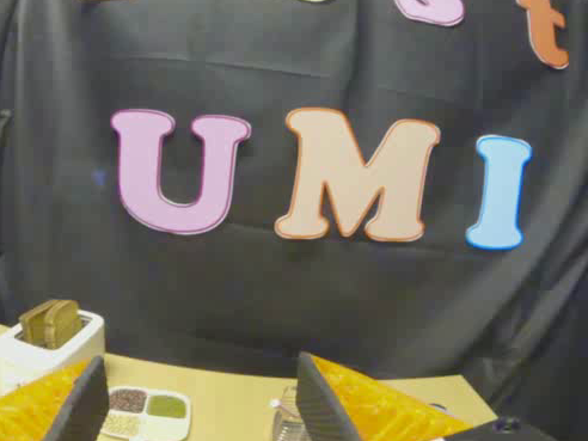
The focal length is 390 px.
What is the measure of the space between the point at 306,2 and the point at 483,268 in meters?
0.829

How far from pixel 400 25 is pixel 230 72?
16.91 inches

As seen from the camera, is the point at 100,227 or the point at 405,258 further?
the point at 405,258

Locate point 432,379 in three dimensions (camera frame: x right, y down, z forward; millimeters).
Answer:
(333, 410, 794)

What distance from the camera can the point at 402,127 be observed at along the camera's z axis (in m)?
0.830

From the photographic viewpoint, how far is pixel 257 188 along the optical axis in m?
0.814

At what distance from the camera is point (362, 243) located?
0.858m

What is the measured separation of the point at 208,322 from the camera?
0.852 meters

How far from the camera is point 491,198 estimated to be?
887mm

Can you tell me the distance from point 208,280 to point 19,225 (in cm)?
48.0

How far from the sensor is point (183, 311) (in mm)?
842

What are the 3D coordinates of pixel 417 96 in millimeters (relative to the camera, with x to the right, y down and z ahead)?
(294, -316, 826)

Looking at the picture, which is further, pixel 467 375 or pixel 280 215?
pixel 467 375

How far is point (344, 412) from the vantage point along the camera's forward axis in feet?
0.337

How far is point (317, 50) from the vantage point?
2.564 ft

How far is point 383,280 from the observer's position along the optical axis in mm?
878

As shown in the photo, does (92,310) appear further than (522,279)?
No

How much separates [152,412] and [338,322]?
48.0cm

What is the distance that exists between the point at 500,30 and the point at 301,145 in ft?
2.276

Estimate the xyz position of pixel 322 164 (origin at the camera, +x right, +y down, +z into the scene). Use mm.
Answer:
(62, -135, 820)

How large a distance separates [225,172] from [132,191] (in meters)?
0.209
